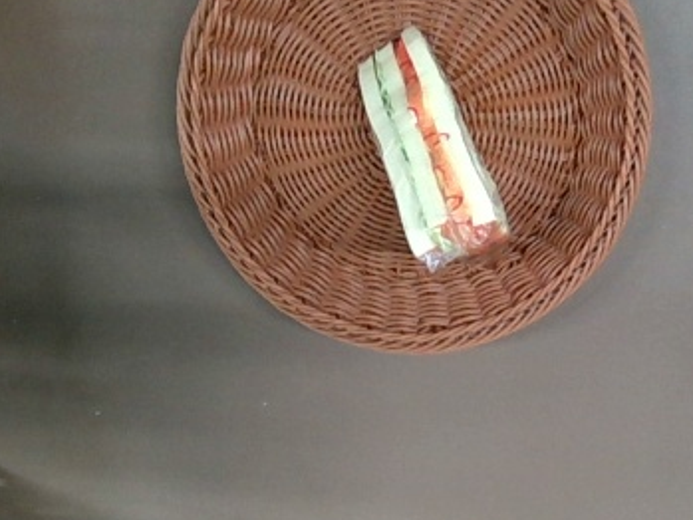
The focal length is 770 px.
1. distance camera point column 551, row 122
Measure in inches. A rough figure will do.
Roughly 20 inches from the viewpoint.
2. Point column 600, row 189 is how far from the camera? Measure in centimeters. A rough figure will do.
48 centimeters from the camera.
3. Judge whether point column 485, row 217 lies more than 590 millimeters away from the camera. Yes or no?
no
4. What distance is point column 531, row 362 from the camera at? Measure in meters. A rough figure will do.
Somewhere near 0.57 meters.
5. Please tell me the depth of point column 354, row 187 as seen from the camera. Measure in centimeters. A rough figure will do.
54 centimeters.
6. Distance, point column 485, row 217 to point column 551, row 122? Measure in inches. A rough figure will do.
Approximately 5 inches.
